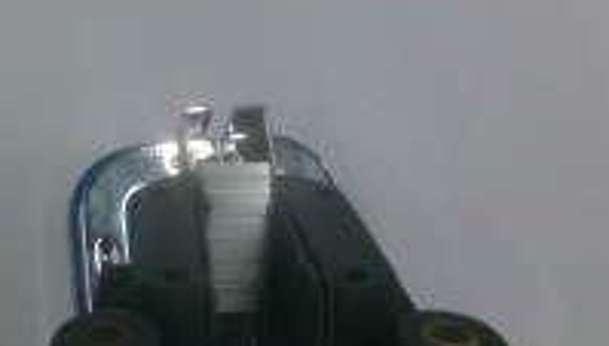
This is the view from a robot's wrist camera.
Prompt: So how far away from us is the point at (582, 136) in this picture? Use inches.
Response: 7.0

Prompt: So how far away from us is the point at (258, 252) in this picture? Use inches.
Response: 3.6

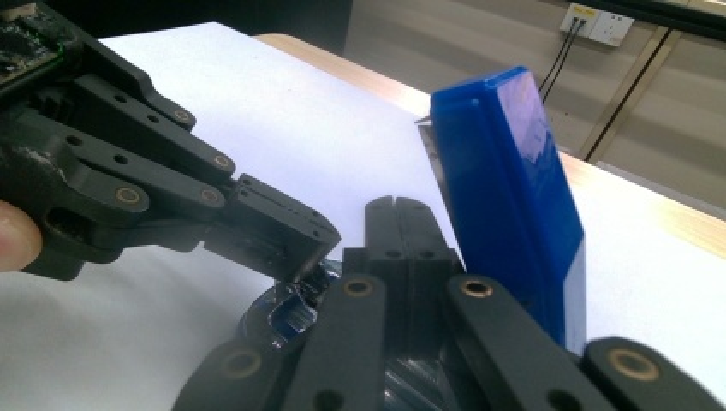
Prompt: So how far away from us is the point at (72, 339) in this picture? Use inches.
Response: 5.4

Prompt: So how far away from us is the point at (166, 226) in this picture? Use inches.
Response: 3.9

